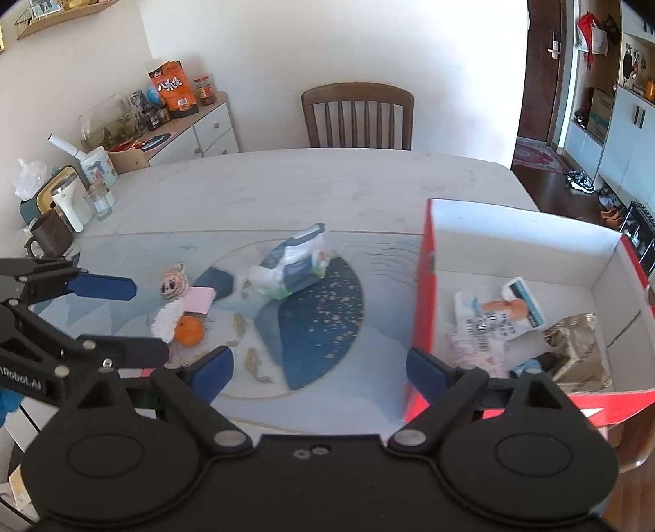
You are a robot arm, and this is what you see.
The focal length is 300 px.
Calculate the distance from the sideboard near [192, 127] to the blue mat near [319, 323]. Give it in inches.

The distance is about 39.5 in.

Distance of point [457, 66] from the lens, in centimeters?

Around 89.1 cm.

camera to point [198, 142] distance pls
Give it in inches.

Roughly 40.5 in from the viewpoint.

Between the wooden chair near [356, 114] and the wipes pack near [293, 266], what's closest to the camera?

The wipes pack, I think.

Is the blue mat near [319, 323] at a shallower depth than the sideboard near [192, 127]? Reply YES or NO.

YES

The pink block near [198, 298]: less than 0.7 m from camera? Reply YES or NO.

YES

